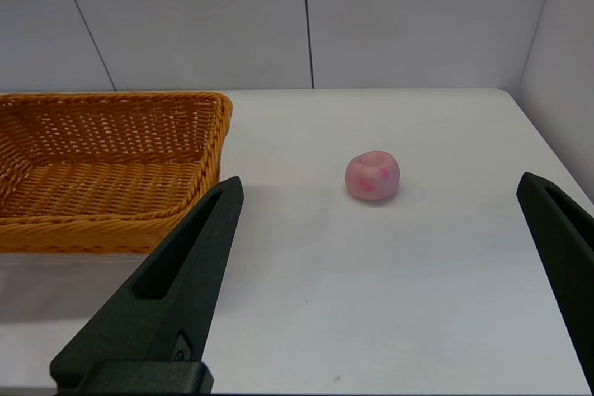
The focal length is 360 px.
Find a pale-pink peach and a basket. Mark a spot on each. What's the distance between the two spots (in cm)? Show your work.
Pale-pink peach: at (371, 170), depth ≈ 39.1 cm
Basket: at (103, 159), depth ≈ 45.9 cm
Offset across the image ≈ 33.9 cm
Depth offset = 45.9 − 39.1 = 6.8 cm
Total distance = √(offset across the image² + depth offset²) = √(33.9² + 6.8²) = 34.6 cm
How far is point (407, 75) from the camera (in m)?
0.652
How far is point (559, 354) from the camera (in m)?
0.276
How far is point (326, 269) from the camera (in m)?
0.345
